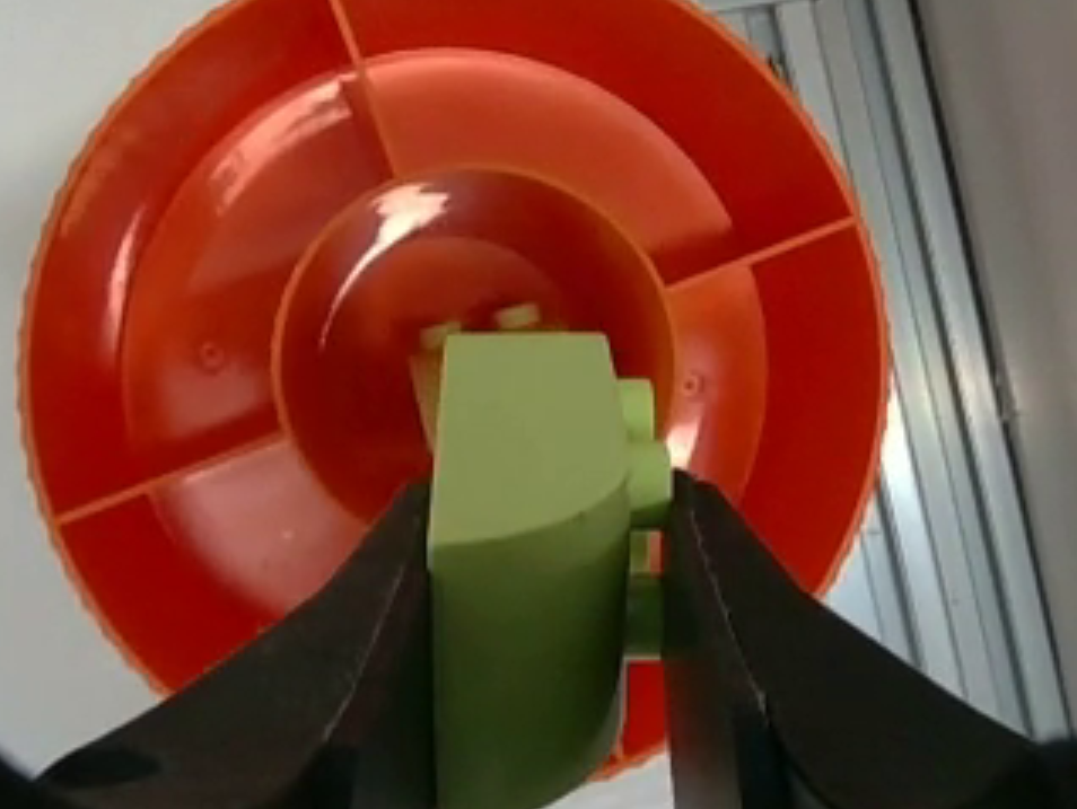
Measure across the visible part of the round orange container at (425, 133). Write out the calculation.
Physical size ≈ 14.4 cm
Edge pixels: (23, 354), (857, 228)
Size in the image = √((857 - 23)² + (354 - 228)²) = 843 px
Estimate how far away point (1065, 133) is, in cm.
30.4
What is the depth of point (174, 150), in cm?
23.9
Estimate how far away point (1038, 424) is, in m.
0.347
